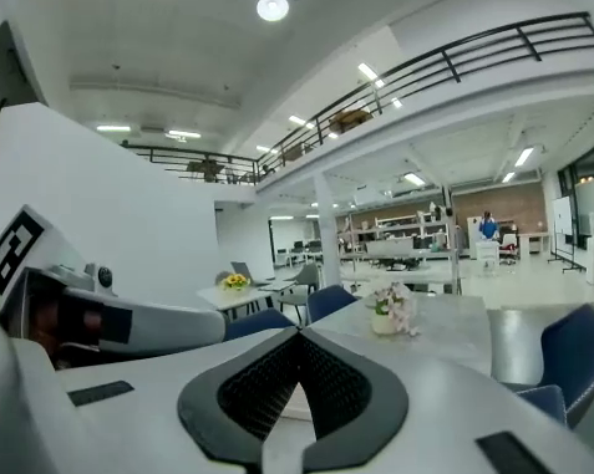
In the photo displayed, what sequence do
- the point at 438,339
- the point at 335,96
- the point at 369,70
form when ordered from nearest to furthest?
1. the point at 438,339
2. the point at 369,70
3. the point at 335,96

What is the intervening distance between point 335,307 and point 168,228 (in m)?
2.27

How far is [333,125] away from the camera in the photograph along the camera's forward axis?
3231 millimetres

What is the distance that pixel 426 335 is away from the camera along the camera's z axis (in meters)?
0.53

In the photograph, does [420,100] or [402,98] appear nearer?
[420,100]

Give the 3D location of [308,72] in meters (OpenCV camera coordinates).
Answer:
(0.219, -3.403, 3.144)

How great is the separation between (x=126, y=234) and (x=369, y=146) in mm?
3294

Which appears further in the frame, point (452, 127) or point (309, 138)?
point (309, 138)

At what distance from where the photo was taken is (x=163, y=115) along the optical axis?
4.60 m

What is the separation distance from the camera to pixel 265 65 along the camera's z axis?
12.630 feet

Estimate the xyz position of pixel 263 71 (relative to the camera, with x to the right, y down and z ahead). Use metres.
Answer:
(-0.920, -4.441, 4.032)

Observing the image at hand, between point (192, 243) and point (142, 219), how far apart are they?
819mm

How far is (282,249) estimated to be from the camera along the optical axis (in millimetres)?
7172

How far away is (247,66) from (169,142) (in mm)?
3982

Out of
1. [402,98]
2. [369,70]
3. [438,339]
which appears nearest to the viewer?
[438,339]

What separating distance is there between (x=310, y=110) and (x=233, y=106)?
2421 millimetres

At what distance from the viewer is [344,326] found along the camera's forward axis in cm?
72.5

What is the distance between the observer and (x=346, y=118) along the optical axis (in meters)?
3.04

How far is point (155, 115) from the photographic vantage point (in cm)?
448.0

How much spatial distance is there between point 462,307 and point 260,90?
19.323 feet

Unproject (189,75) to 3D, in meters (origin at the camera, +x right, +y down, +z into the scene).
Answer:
(-2.860, -4.279, 3.657)

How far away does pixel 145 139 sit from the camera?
513.8 cm

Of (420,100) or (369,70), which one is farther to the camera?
(369,70)
